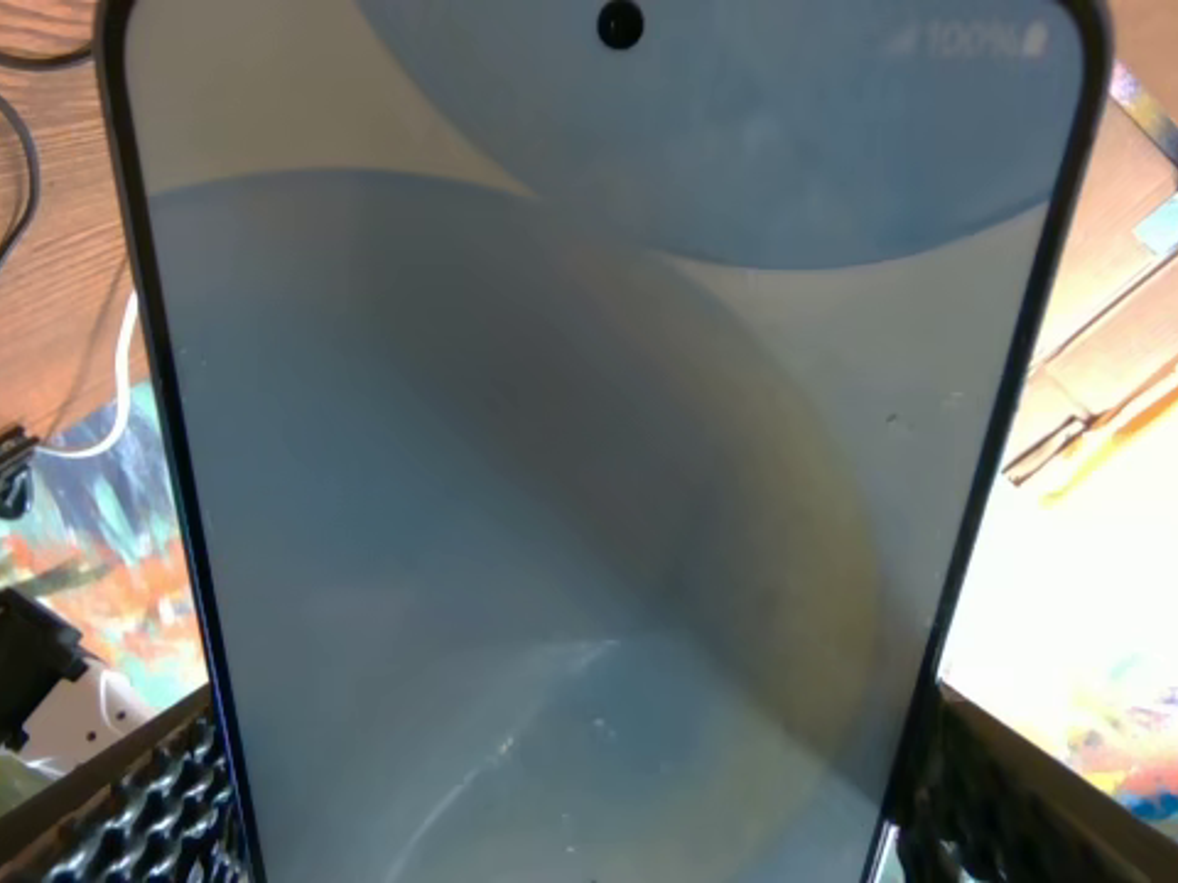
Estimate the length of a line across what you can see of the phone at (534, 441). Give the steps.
Physical span ≈ 7.4 cm
Edge pixels: (168, 441), (1000, 441)
Span in pixels = 1000 - 168 = 832 px
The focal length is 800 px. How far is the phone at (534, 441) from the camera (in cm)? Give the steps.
Depth = focal length × physical span / span in pixels = 800 × 7.4 / 832 = 7.1 cm
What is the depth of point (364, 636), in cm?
7.9
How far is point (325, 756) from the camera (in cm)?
8.4
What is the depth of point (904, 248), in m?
0.065
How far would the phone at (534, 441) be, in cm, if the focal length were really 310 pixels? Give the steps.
Depth = focal length × physical span / span in pixels = 310 × 7.4 / 832 = 2.8 cm
